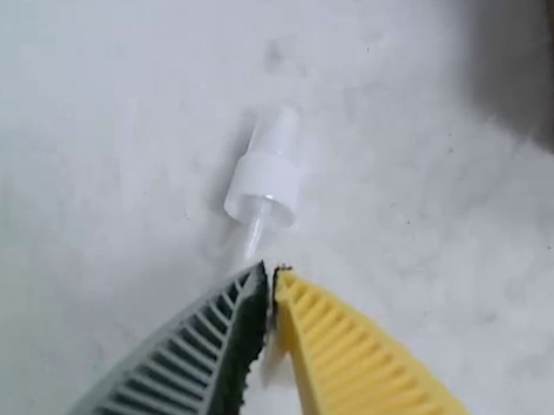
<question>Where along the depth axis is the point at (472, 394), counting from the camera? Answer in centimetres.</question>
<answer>14.8cm</answer>
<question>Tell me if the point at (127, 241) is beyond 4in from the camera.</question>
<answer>Yep</answer>
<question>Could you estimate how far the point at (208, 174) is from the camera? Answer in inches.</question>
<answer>7.4in</answer>
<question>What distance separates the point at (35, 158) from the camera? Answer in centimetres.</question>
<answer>19.7cm</answer>
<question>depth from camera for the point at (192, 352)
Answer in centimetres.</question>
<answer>10.0cm</answer>
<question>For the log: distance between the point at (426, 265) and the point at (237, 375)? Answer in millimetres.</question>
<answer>84mm</answer>
